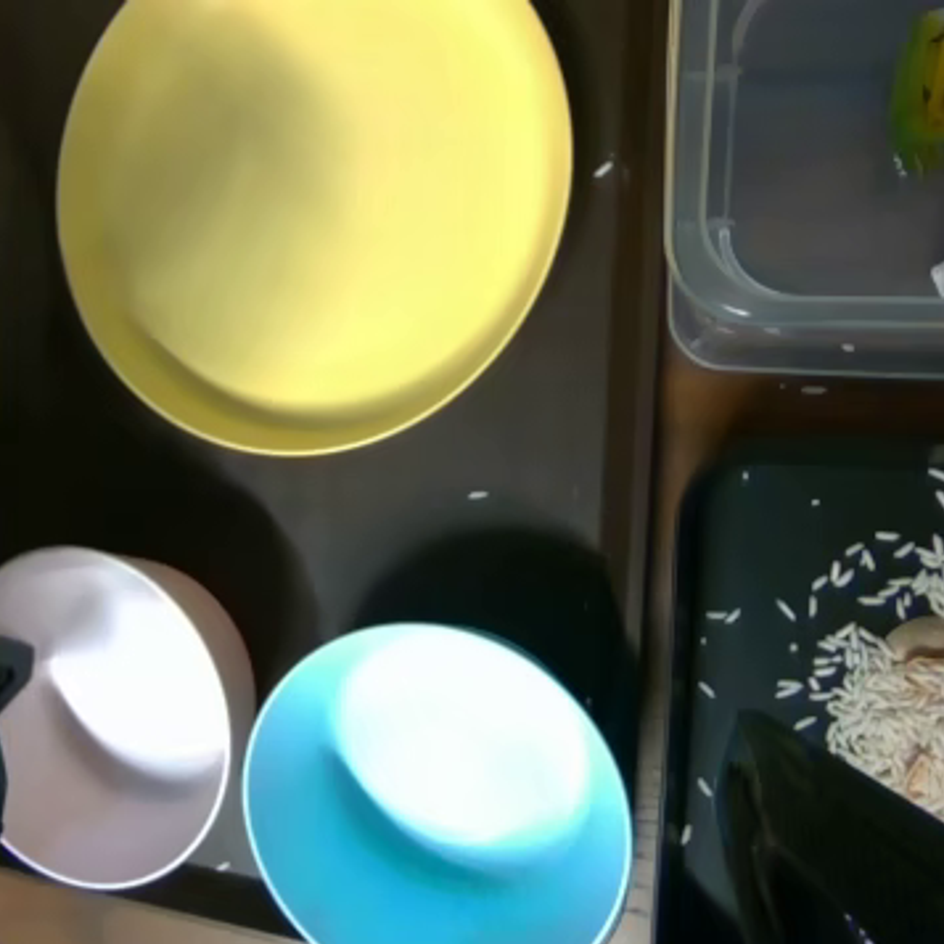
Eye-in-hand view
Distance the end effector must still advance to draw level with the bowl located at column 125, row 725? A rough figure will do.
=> Roughly 197 mm.
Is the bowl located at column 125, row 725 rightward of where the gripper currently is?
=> Nope.
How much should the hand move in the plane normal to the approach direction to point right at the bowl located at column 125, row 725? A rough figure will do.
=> Left: 91 mm / down: 164 mm.
